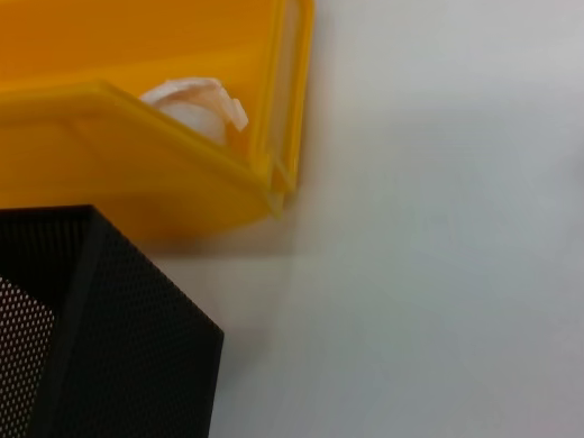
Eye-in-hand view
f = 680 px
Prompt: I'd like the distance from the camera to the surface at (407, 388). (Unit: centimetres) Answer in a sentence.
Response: The distance between the camera and the surface at (407, 388) comes out to 25.8 cm.

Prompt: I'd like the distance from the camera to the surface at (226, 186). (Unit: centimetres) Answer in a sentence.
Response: The distance between the camera and the surface at (226, 186) comes out to 26.5 cm.

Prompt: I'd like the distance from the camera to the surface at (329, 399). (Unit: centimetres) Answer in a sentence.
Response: The distance between the camera and the surface at (329, 399) comes out to 26.4 cm.

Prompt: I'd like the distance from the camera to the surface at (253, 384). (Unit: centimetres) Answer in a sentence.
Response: The distance between the camera and the surface at (253, 384) comes out to 27.5 cm.

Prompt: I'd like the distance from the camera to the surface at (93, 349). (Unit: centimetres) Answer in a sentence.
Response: The distance between the camera and the surface at (93, 349) comes out to 19.2 cm.

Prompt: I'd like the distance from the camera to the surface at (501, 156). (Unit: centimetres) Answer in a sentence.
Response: The distance between the camera and the surface at (501, 156) comes out to 29.9 cm.

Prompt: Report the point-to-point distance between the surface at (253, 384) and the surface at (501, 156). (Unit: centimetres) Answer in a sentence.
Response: The distance of the surface at (253, 384) from the surface at (501, 156) is about 14.2 cm.

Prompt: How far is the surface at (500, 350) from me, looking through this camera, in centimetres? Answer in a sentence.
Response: Looking through the camera, the surface at (500, 350) is about 25.6 cm away.

